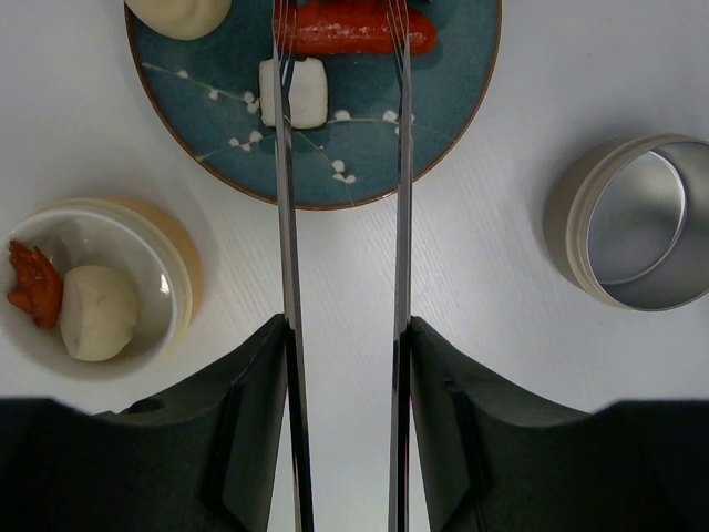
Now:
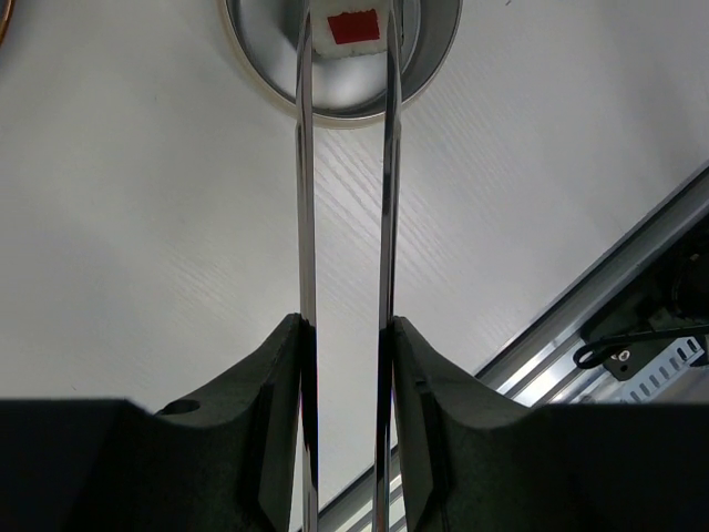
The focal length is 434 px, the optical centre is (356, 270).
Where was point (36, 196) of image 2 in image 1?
[356, 263]
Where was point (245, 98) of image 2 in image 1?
[530, 248]
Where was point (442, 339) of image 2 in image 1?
hidden
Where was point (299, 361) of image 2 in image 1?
on the gripper
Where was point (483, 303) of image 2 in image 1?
hidden
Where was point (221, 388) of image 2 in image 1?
on the gripper
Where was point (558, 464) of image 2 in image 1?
on the gripper
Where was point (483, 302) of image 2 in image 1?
hidden
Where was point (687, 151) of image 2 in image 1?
out of view
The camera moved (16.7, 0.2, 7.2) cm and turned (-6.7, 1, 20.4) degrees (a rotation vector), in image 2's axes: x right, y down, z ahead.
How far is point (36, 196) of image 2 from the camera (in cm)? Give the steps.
Match in image 1: (356, 263)
Lens distortion: small
Corrected for the turn = (356, 263) rotated by (6.7, -1, -20.4) degrees = (337, 215)
Shift in x = 337 - 36 = 301 px
Pixels from centre = 337 - 356 = -19 px
Depth = (focal length * move right - pixels from centre * move ahead) / shift = (434 * 16.7 - (-19) * 7.2) / 301 = (7247.8 - (-136.8)) / 301 = 7384.6 / 301 = 24.5 cm
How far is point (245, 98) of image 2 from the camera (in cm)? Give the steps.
Match in image 1: (530, 248)
Lens distortion: small
Corrected for the turn = (530, 248) rotated by (6.7, -1, -20.4) degrees = (497, 139)
Shift in x = 497 - 245 = 252 px
Pixels from centre = 497 - 356 = 141 px
Depth = (focal length * move right - pixels from centre * move ahead) / shift = (434 * 16.7 - 141 * 7.2) / 252 = (7247.8 - 1015.2) / 252 = 6232.6 / 252 = 24.7 cm
